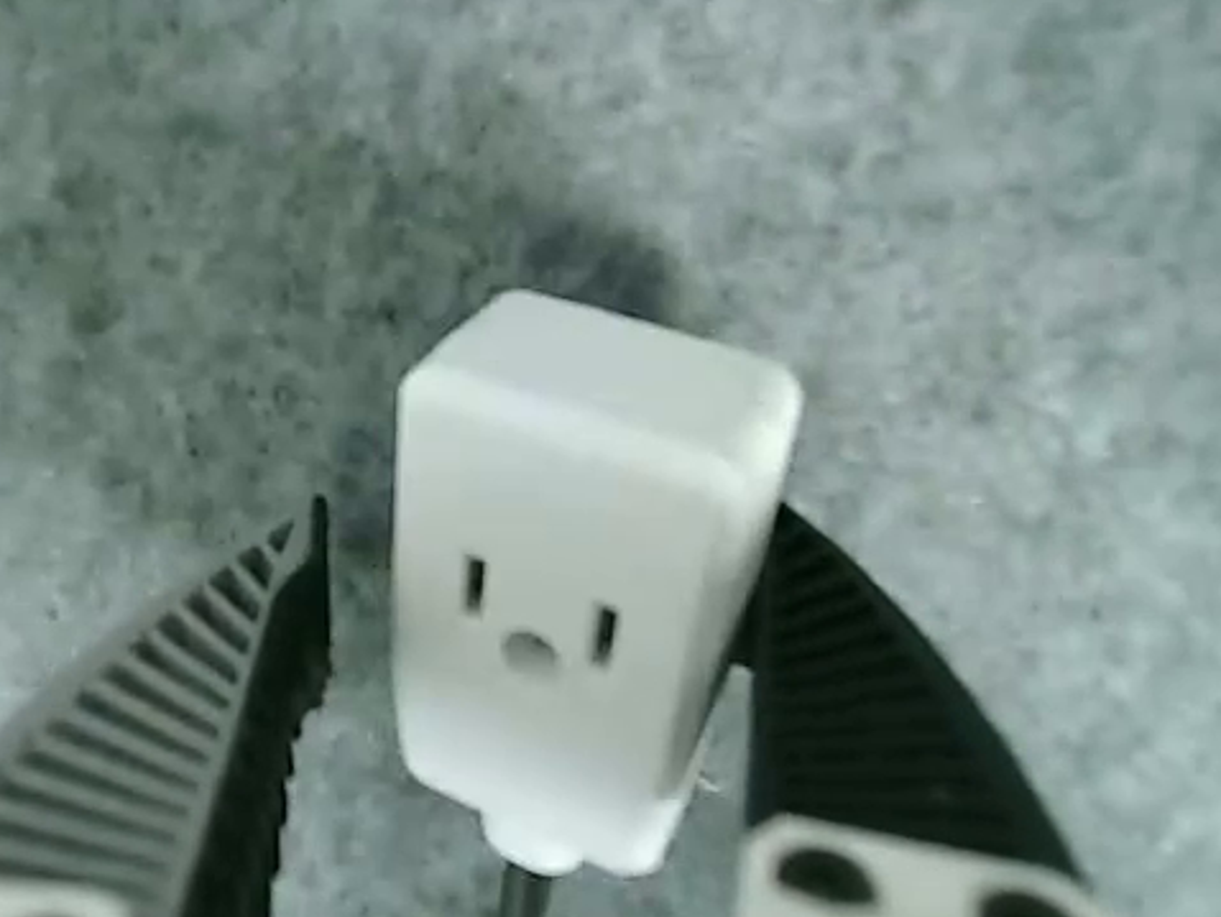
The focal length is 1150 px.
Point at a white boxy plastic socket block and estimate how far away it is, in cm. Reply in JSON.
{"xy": [593, 455], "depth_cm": 8.9}
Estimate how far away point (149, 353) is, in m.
0.119
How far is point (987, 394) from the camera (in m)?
0.118
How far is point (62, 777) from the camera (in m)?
0.086
